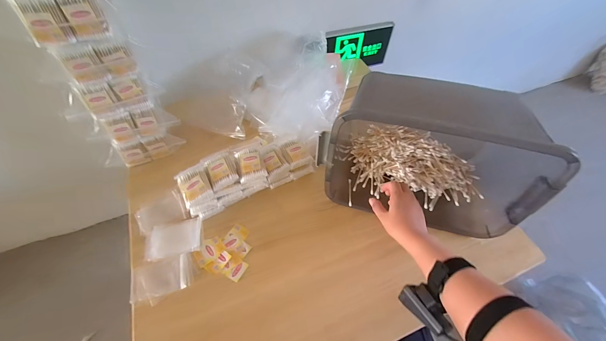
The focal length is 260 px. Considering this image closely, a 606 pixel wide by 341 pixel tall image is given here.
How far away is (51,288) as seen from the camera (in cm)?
100.7

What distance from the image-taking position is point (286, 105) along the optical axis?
678 millimetres

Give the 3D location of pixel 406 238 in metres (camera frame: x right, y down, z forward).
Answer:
(0.165, 0.110, 0.422)

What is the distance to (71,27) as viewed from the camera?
1.401 ft

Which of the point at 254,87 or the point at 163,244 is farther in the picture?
the point at 254,87

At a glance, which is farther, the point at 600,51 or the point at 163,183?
the point at 600,51

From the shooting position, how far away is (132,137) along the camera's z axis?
0.600m

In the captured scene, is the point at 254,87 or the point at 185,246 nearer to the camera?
the point at 185,246

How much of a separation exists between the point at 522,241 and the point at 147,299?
0.734 m

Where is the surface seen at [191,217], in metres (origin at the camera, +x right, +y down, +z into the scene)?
(-0.238, 0.100, 0.561)

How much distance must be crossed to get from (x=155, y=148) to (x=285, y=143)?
316 millimetres

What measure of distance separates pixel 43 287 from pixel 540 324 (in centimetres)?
144.4

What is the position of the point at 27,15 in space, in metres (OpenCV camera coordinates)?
(-0.413, -0.233, 0.395)

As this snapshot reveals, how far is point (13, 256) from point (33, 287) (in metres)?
0.131

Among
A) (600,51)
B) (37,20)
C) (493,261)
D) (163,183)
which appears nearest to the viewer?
(37,20)

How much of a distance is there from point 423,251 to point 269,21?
666 mm

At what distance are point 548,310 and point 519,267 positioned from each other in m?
0.500

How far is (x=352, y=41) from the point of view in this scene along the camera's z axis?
0.884 meters

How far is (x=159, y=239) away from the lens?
1.760 ft

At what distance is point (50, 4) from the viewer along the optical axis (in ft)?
1.308

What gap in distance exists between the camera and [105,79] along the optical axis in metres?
0.503

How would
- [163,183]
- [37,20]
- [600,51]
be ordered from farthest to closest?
[600,51]
[163,183]
[37,20]

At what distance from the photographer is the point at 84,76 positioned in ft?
1.574
